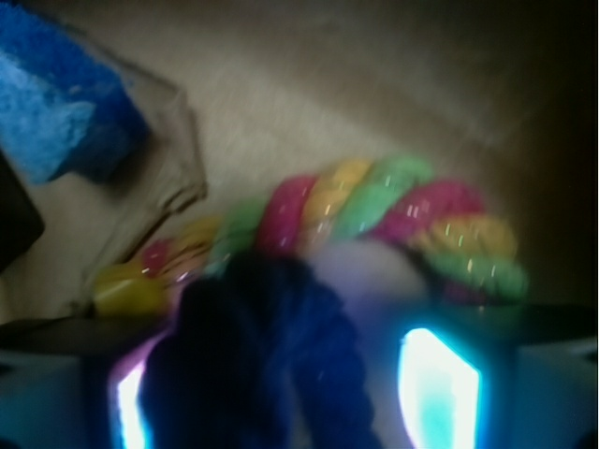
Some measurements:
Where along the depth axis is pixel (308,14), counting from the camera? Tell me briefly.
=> About 6.6 cm.
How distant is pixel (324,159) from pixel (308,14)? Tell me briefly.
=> I get 3.2 cm.
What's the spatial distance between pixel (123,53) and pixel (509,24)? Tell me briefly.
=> ~8.6 cm
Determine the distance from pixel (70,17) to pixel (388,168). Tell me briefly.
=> It comes to 8.1 cm.
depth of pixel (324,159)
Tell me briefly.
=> Depth: 7.2 cm.
